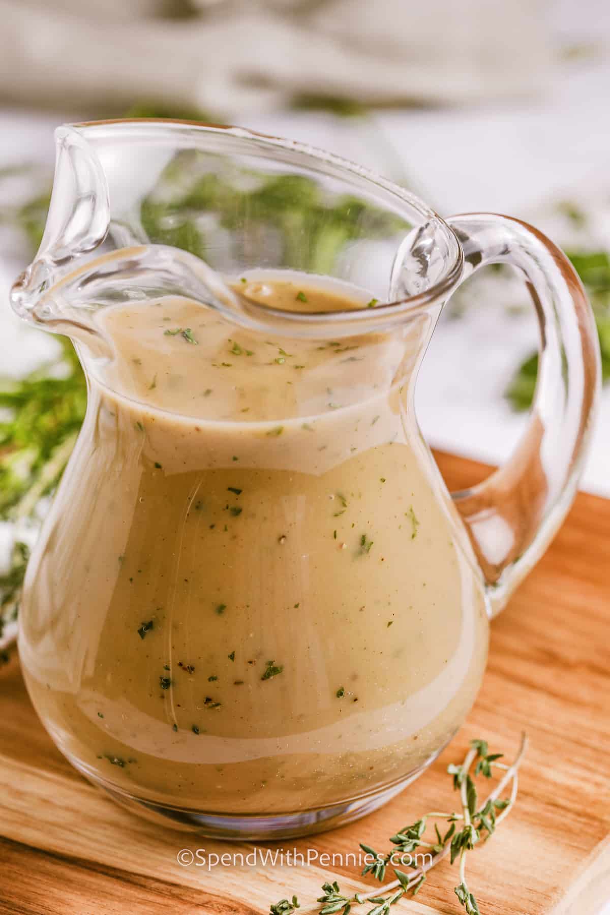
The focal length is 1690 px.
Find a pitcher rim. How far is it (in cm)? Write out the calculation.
Position in the image: (341, 164)
Opposite edges: (64, 123), (451, 291)
Apparent span = √((451 - 64)² + (291 - 123)²) = 422 px
Physical span ≈ 8.0 cm
Distance from the camera = focal length × physical span / apparent span = 1690 × 8.0 / 422 = 32.0 cm
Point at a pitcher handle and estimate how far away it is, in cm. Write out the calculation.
Position in the image: (554, 414)
Opposite edges: (494, 614), (541, 233)
Apparent span = √((541 - 494)² + (614 - 233)²) = 384 px
Physical span ≈ 7.9 cm
Distance from the camera = focal length × physical span / apparent span = 1690 × 7.9 / 384 = 34.8 cm
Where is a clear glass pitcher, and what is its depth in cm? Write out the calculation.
Position in the image: (270, 478)
Opposite edges: (270, 137), (270, 834)
Apparent span = 834 - 137 = 697 px
Physical span ≈ 12.5 cm
Distance from the camera = focal length × physical span / apparent span = 1690 × 12.5 / 697 = 30.3 cm
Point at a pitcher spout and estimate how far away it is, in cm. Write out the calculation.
Position in the image: (64, 234)
Opposite edges: (42, 328), (88, 143)
Apparent span = √((88 - 42)² + (328 - 143)²) = 191 px
Physical span ≈ 3.5 cm
Distance from the camera = focal length × physical span / apparent span = 1690 × 3.5 / 191 = 31.0 cm
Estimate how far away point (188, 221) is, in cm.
35.1
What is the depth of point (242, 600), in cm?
29.4
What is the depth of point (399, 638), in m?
0.306
